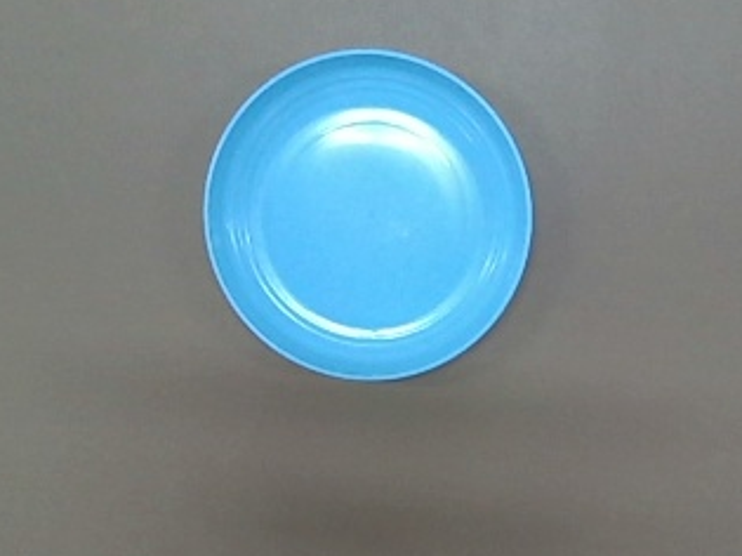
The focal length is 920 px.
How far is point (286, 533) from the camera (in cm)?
62.1
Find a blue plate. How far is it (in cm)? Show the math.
Pixel: (368, 217)
Endpoints: (203, 215), (533, 215)
Size in the image = 533 - 203 = 330 px
True size ≈ 19.9 cm
Distance = focal length · true size / size in the image = 920 · 19.9 / 330 = 55.5 cm
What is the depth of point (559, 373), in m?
0.59
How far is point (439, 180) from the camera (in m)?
0.56
